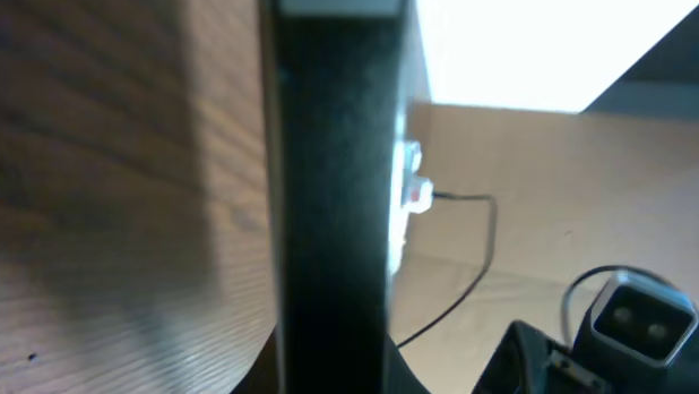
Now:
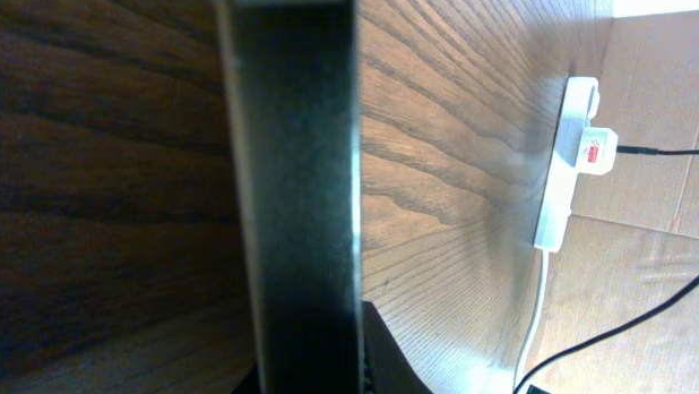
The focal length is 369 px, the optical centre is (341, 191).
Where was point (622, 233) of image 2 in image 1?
[445, 265]
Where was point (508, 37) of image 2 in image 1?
hidden
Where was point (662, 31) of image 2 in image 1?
[461, 116]
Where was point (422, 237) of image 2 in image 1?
hidden
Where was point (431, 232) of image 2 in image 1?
hidden
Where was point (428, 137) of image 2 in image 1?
hidden
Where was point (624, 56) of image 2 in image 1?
[440, 130]
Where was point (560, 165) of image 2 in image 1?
[395, 205]
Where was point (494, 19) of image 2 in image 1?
hidden
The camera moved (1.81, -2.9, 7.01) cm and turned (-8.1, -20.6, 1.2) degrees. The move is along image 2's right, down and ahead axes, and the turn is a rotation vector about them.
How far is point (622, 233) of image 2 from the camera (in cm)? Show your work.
Same point in image 1: (445, 265)
Lens distortion: small
Without the rotation = (445, 265) rotated by (8.1, 20.6, -1.2) degrees = (610, 216)
Disparity in y = 216 - 233 = -17 px
Pixels from centre = 216 - 191 = 25 px
Depth = (focal length · move down - pixels from centre · move ahead) / disparity = (369 · (-2.9) - 25 · 7.01) / (-17) = (-1070.1 - 175.25) / (-17) = -1245.35 / (-17) = 73.3 cm
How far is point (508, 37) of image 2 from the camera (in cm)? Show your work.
Same point in image 1: hidden, so can't triangulate
Depth ≈ 22.2 cm
